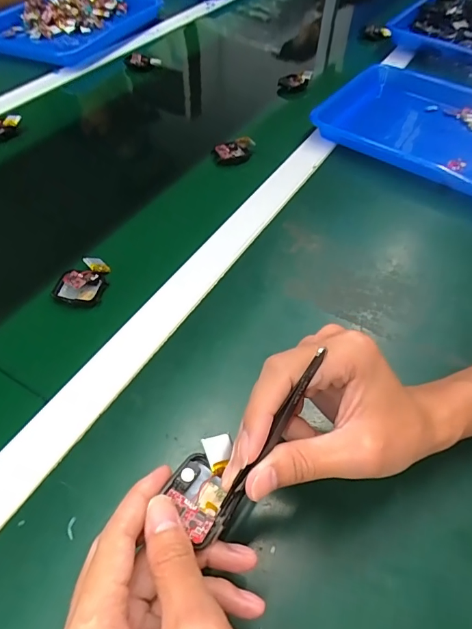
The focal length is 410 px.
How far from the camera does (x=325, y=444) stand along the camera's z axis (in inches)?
8.60

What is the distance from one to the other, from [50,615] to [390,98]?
2.545ft

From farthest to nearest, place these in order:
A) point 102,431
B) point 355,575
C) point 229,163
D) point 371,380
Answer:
point 229,163 → point 102,431 → point 355,575 → point 371,380

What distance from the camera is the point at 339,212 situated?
48.5cm

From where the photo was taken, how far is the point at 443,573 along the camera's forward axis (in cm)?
26.5

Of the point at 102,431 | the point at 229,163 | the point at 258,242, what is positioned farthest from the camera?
the point at 229,163

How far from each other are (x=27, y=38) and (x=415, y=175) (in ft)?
2.45

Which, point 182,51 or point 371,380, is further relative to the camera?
point 182,51

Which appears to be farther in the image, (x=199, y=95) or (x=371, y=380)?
(x=199, y=95)

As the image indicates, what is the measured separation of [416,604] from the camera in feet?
0.83

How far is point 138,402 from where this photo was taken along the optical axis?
0.32m

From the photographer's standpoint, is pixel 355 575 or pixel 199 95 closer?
pixel 355 575

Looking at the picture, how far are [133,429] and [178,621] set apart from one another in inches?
6.18

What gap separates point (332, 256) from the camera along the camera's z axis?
43.7cm

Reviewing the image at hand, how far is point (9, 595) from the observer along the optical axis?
0.25 metres

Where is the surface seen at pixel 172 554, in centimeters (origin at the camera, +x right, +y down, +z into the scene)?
(-3.0, 11.2, 19.4)

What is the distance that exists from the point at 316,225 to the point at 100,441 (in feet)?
1.02

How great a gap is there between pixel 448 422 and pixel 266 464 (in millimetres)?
124

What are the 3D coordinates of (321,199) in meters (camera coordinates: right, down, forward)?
(0.102, -0.138, 0.496)

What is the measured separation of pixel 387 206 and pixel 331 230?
0.09 metres

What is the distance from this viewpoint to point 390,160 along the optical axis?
0.53 m

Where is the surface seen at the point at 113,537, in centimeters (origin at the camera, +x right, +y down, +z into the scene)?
(-5.7, 10.3, 19.2)

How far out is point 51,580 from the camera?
9.97 inches
